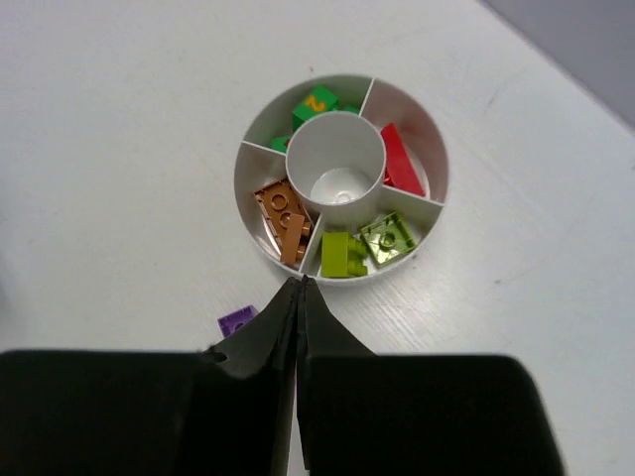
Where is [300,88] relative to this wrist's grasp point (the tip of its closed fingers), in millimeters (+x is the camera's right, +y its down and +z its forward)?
(-7, -129, 132)

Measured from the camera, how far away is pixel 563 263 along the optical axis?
0.325 metres

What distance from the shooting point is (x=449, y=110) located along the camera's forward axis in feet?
1.183

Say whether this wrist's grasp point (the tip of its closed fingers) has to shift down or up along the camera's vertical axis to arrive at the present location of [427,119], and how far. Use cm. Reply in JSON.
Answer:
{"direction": "up", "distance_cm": 10.2}

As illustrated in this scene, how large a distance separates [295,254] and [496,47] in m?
0.293

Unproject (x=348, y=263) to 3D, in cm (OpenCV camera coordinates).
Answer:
(2.1, 1.3, 26.8)

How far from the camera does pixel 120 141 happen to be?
39.7 cm

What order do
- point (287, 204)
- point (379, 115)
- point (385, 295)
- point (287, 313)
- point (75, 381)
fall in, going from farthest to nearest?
point (385, 295)
point (287, 204)
point (379, 115)
point (287, 313)
point (75, 381)

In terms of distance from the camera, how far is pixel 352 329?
0.335 meters

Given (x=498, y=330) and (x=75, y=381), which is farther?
(x=498, y=330)

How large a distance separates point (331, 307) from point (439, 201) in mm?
134

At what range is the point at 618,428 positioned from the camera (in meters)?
0.298

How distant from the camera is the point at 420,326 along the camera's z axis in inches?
12.95

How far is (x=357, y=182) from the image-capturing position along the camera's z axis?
0.331 metres

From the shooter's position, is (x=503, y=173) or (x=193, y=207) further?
(x=193, y=207)

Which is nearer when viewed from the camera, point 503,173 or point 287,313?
point 287,313

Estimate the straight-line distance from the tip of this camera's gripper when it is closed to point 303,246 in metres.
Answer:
0.108

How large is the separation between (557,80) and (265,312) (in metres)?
0.382

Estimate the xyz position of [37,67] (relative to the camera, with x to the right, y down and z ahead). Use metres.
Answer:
(-0.312, -0.196, 0.427)

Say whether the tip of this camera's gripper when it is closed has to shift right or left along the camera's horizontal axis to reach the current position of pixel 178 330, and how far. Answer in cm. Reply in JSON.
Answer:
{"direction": "left", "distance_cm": 12.1}

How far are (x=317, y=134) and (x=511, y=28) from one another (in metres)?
0.253

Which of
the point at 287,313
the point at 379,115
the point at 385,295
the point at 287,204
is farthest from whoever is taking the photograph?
the point at 385,295

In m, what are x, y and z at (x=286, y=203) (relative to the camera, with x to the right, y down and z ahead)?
(-0.025, -0.032, 0.310)

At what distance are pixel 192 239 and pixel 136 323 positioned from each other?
94 millimetres

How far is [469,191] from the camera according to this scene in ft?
1.131

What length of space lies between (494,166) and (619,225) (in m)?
0.113

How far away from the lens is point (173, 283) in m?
0.362
